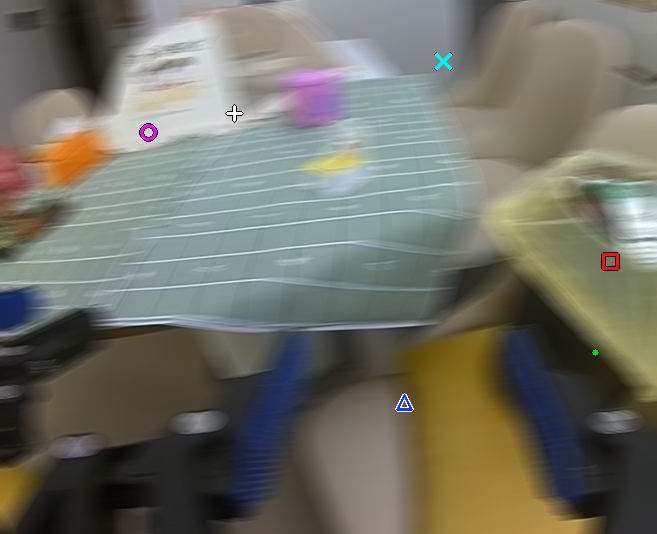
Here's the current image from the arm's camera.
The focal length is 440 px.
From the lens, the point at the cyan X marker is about 90.1 inches away.
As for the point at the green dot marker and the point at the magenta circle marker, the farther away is the point at the magenta circle marker.
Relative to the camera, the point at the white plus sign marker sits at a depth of 33.1 inches.
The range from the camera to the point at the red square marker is 11.5 inches.
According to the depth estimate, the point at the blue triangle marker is 26.1 inches from the camera.
